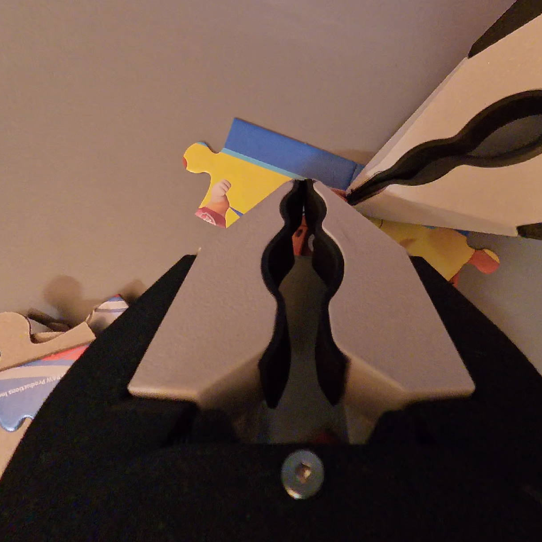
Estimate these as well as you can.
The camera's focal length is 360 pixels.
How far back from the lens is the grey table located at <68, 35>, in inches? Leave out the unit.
6

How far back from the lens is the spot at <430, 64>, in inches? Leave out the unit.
6

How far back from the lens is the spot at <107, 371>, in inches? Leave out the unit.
3

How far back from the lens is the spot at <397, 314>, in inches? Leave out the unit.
3

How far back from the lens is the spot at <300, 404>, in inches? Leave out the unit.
6

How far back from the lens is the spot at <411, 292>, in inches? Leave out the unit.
3

